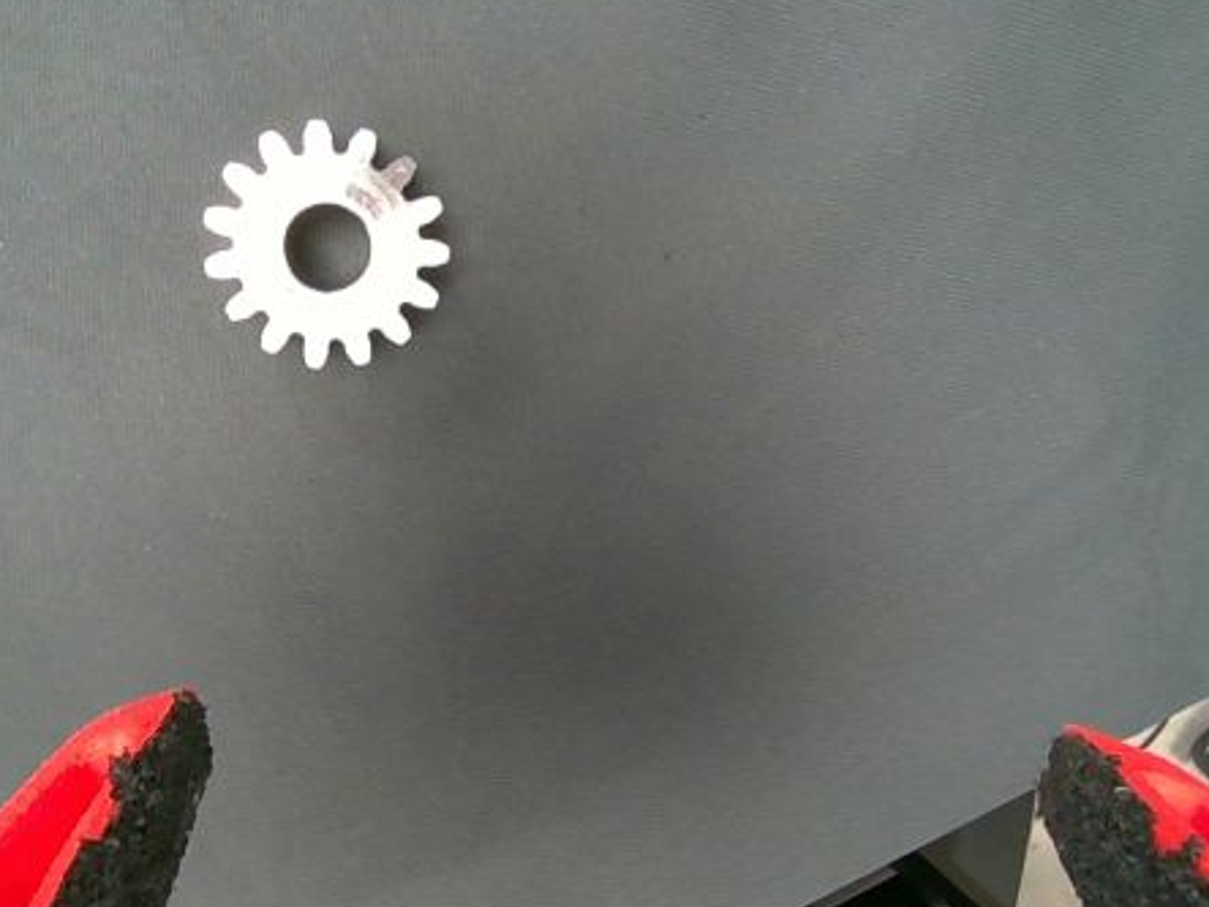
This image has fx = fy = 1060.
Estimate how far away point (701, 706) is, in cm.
23.9
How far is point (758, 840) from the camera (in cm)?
25.0
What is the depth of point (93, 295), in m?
0.199
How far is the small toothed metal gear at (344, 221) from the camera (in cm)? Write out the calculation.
Actual span ≈ 3.7 cm
Opposite edges: (261, 312), (403, 158)
Span in the image = sqrt((403 - 261)^2 + (312 - 158)^2) = 209 px
Distance from the camera = focal length * actual span / span in the image = 1060 * 3.7 / 209 = 18.8 cm
